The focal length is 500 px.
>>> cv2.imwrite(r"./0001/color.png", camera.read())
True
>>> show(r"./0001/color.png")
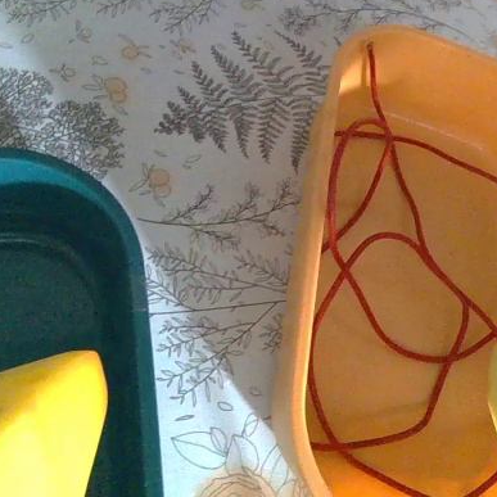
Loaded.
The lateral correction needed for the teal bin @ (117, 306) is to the left.
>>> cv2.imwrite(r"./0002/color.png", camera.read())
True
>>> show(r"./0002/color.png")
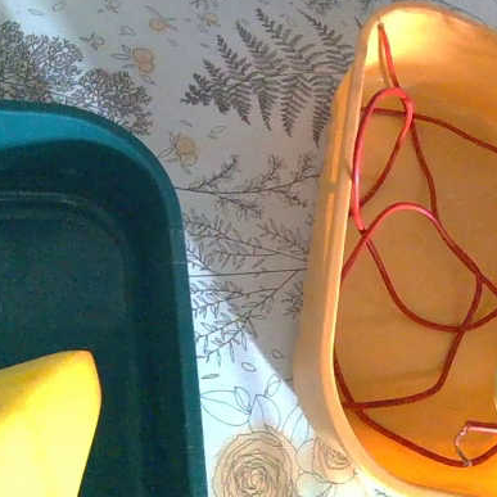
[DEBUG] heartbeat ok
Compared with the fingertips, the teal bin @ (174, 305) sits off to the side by 4.2 centimeters to the left.
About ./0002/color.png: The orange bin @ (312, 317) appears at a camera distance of 21.3 centimeters.
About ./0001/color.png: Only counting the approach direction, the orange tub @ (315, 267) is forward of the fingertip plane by 9.7 centimeters.
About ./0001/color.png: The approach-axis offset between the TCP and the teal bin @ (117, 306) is 8.9 centimeters.
